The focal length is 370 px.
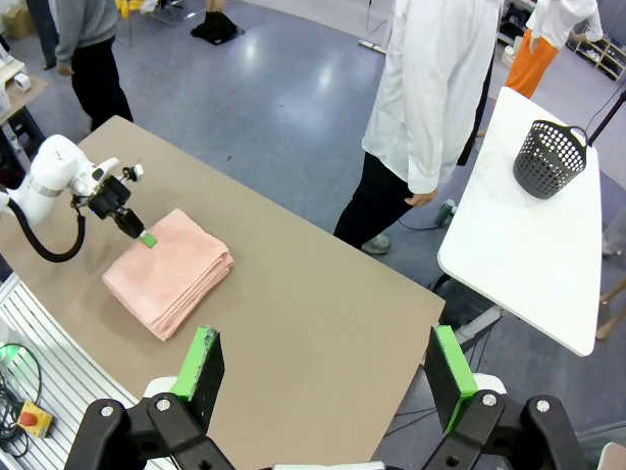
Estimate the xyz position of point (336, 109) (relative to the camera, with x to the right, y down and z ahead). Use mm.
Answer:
(174, -907, 2556)

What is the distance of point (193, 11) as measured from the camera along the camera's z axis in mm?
3233

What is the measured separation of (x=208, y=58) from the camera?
9.063 feet

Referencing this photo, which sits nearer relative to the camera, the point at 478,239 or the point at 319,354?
the point at 319,354

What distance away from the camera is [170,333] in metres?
0.744

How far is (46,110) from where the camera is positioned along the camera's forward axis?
2.292 meters

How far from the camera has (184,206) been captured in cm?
93.1

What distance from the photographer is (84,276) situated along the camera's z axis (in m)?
0.789

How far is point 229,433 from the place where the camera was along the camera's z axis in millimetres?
658

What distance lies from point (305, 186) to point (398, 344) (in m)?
1.470

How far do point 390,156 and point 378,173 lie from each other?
0.338 feet

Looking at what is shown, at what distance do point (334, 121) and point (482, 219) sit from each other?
1.658 m

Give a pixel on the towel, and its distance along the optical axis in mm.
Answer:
(167,270), 767 mm

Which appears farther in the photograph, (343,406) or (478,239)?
(478,239)

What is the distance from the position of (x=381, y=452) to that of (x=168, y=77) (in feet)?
9.510

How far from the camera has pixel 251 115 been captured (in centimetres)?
242.0

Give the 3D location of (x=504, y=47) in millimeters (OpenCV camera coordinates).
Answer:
(2364, -2327, 3707)

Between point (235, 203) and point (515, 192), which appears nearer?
point (235, 203)
